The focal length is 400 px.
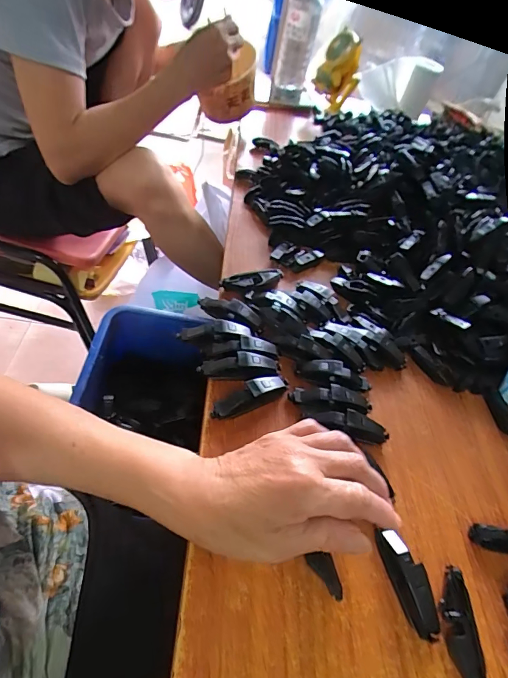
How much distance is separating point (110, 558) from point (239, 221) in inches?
17.95

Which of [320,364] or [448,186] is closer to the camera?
[320,364]

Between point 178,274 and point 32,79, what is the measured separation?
19.36 inches

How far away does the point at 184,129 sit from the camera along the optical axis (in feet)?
6.845

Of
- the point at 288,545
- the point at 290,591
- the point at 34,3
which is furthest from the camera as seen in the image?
the point at 34,3

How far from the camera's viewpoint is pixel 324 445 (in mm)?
298

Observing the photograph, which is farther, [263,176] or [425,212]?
[263,176]

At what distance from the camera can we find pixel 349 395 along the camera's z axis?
0.389m

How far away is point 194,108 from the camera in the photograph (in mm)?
1838

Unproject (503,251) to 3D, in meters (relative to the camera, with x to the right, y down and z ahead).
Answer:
(0.320, -0.112, 0.516)

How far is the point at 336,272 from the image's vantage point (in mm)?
550

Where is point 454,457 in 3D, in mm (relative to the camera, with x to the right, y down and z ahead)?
(193, 115, 389)

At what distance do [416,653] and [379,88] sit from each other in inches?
46.00

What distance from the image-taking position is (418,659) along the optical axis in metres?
0.278

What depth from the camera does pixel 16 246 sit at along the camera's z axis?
0.736 meters

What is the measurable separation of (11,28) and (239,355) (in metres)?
0.564

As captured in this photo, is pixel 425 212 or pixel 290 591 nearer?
pixel 290 591

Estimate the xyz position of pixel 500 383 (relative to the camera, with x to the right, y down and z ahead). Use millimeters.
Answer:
(273, 50, 447)

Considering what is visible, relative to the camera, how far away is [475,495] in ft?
1.211

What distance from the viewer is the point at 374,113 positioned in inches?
36.31

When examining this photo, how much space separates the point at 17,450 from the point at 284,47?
3.492ft

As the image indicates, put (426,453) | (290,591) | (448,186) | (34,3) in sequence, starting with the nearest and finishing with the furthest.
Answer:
(290,591)
(426,453)
(34,3)
(448,186)

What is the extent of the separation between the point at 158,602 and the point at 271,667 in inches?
5.80
